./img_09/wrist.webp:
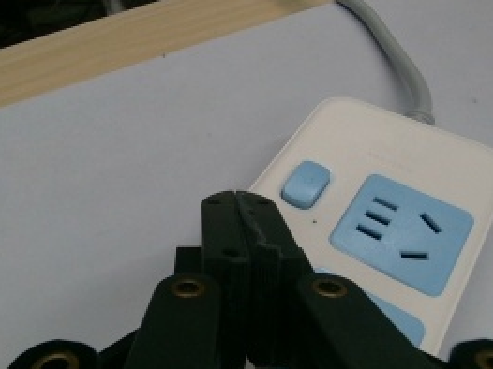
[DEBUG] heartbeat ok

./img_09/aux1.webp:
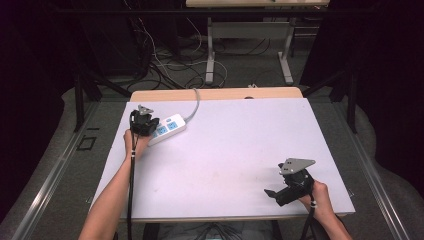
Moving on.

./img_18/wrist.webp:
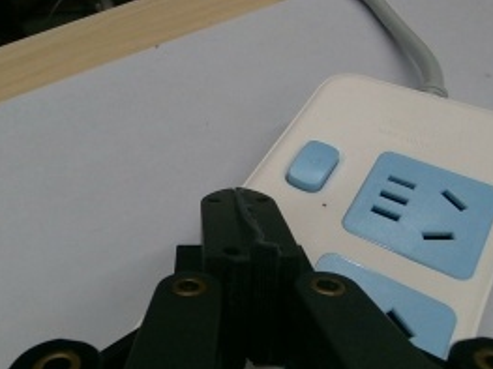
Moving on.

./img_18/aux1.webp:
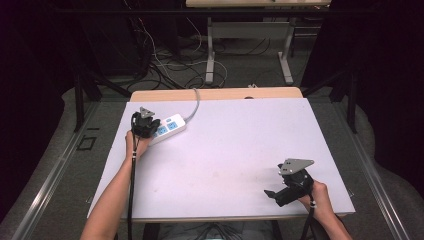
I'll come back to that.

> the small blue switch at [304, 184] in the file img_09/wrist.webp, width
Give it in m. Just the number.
0.012
